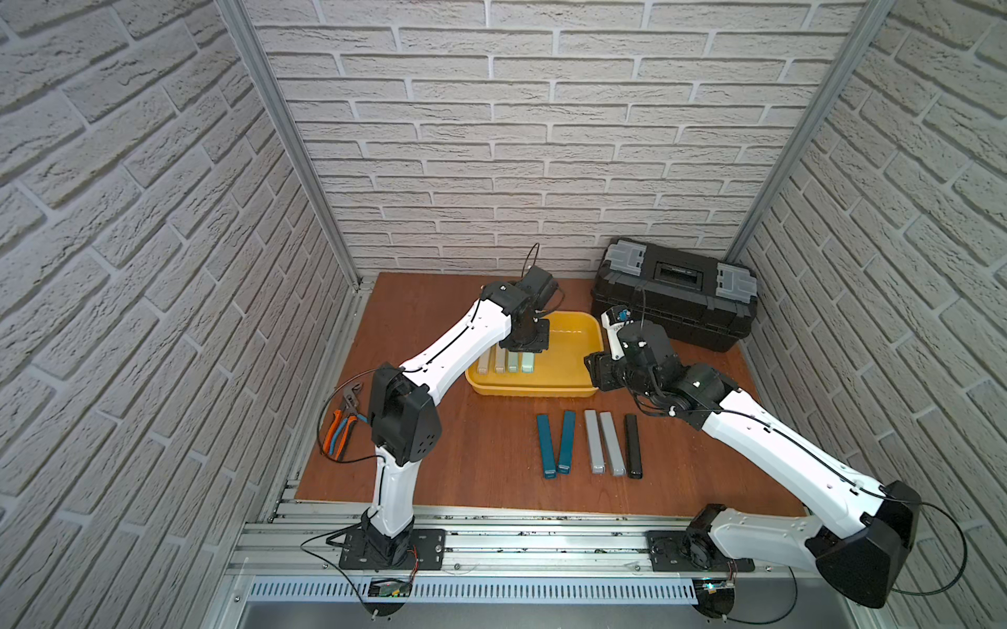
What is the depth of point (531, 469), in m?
0.861
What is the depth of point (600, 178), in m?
1.001
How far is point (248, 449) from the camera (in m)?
0.785
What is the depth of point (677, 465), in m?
0.868
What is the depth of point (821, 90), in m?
0.816
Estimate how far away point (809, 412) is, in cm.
87.6
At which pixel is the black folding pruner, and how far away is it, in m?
(631, 421), 0.901 m
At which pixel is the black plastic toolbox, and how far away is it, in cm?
(707, 302), 95.7 cm
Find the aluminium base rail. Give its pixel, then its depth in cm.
(302, 552), 67.9 cm
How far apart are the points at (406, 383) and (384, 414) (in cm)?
5.3
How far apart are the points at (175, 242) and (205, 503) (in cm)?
45.7
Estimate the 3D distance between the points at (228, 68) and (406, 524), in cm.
90.1
